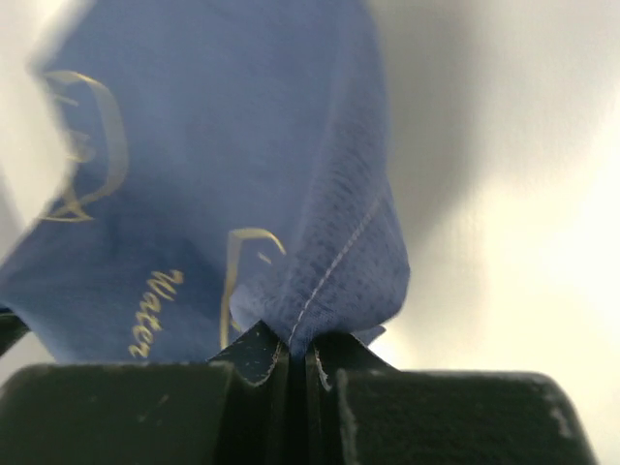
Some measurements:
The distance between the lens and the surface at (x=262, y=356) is 8 cm.
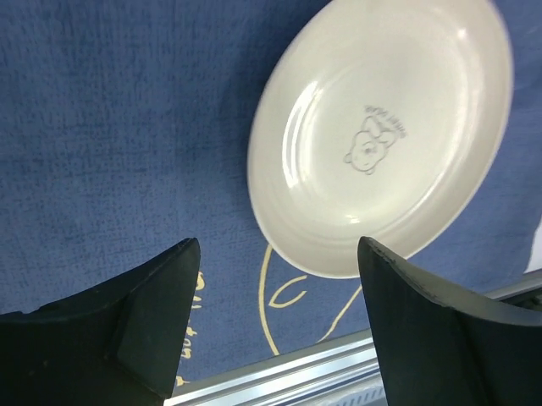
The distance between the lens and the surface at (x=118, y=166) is 18 cm.
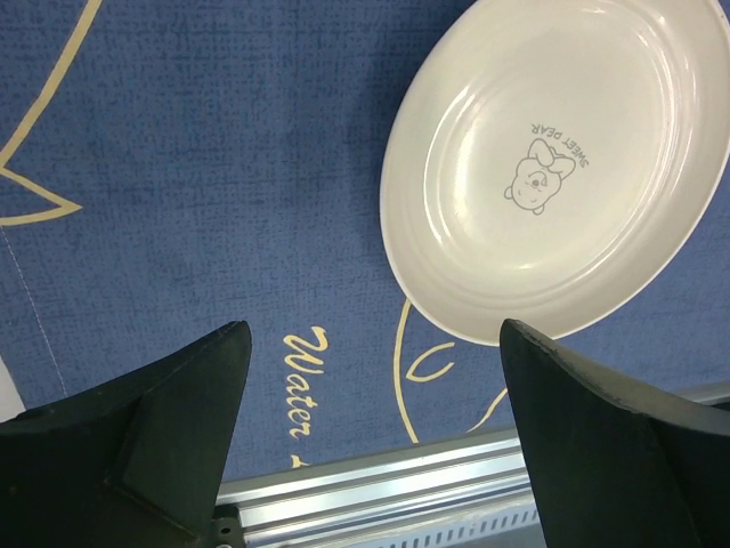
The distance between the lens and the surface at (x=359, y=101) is 20 cm.
